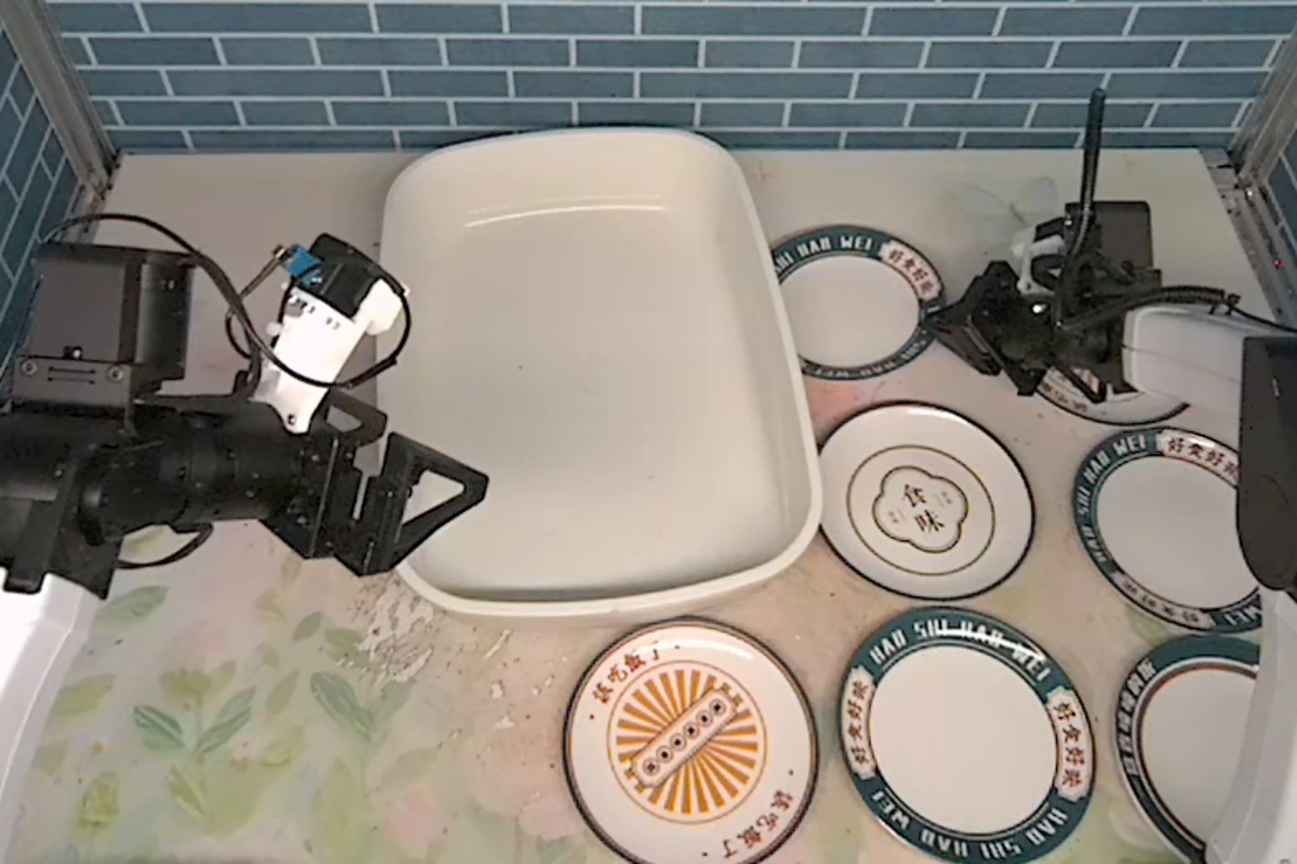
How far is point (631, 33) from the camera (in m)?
1.155
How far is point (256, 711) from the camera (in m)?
0.878
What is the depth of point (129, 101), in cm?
122.8
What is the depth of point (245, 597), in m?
0.934
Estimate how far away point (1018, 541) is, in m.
0.951
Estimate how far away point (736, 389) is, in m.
1.053
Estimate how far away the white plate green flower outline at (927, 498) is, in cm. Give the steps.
Physical span ~ 17.3 cm
Edges: (927, 395), (927, 600)
Span in pixels = 600 - 395 = 205 px
Focal length ~ 1220 px
Depth = focal length * physical span / span in pixels = 1220 * 17.3 / 205 = 103.0 cm
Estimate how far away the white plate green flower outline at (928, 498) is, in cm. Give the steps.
Physical span ~ 17.8 cm
Edges: (817, 498), (1038, 498)
Span in pixels = 1038 - 817 = 221 px
Depth = focal length * physical span / span in pixels = 1220 * 17.8 / 221 = 98.3 cm
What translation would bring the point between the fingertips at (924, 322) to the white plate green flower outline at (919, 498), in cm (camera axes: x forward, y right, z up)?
-8.3, -2.4, -13.8
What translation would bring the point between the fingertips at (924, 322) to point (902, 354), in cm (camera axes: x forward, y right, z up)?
-2.2, -2.4, -2.6
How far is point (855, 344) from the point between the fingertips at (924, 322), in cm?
6.3
